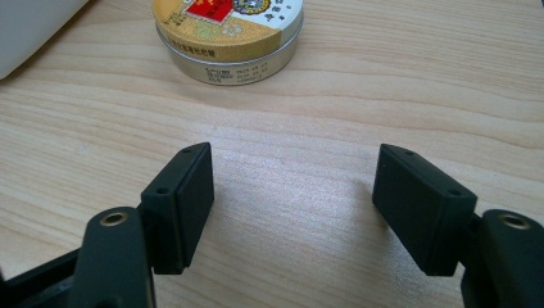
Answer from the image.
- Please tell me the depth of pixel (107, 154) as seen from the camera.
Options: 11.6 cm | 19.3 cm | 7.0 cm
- 11.6 cm
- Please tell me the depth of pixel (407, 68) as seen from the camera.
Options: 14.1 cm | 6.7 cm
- 14.1 cm
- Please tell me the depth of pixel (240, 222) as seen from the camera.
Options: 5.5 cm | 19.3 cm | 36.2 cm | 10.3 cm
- 10.3 cm
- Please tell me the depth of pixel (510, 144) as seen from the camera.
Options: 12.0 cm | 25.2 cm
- 12.0 cm
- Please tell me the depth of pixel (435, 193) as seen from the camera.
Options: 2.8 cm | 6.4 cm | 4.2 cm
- 6.4 cm
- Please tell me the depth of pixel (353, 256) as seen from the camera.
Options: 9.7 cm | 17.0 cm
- 9.7 cm
